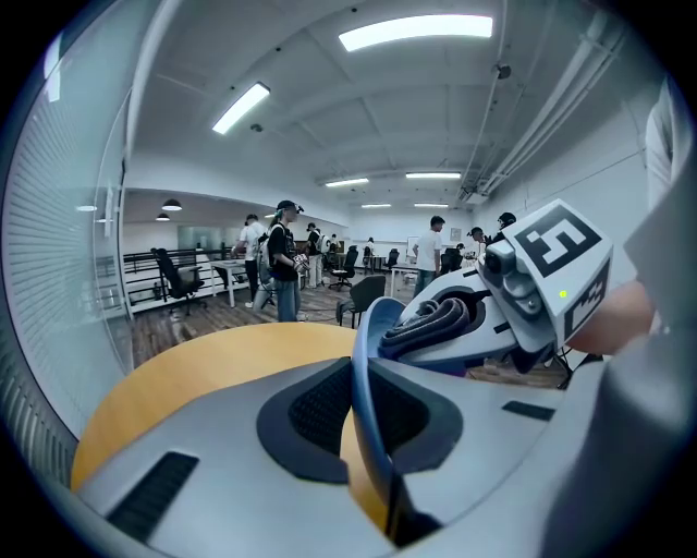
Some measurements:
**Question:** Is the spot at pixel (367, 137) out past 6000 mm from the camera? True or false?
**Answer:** false

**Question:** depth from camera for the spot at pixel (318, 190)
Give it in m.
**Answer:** 5.749 m

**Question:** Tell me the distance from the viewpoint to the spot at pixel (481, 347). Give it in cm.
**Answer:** 9.7 cm

